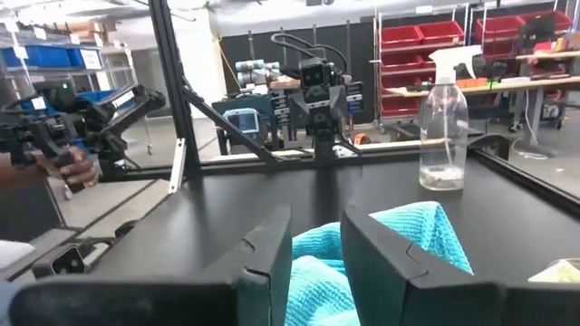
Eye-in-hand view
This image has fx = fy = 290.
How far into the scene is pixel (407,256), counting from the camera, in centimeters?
Roughly 6.7 cm.
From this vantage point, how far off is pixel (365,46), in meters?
I'd say 3.952 m.
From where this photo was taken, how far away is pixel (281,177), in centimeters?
71.7 cm from the camera.
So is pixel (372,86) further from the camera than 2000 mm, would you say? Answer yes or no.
Yes.
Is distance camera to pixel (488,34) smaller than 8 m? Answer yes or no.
Yes.
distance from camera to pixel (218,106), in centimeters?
Somewhere near 261.8 cm.
